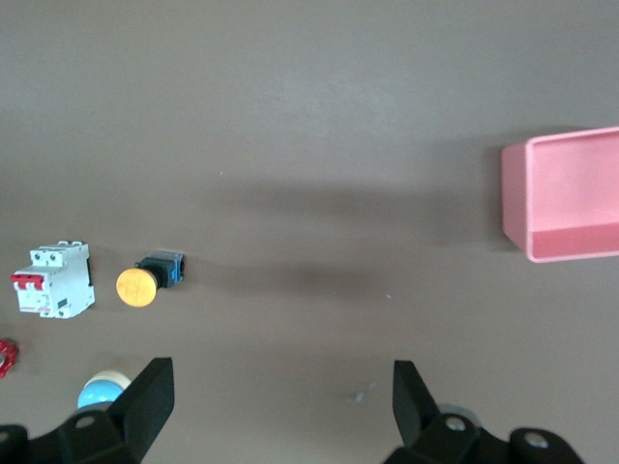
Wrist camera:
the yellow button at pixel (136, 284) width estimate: 3.9 cm
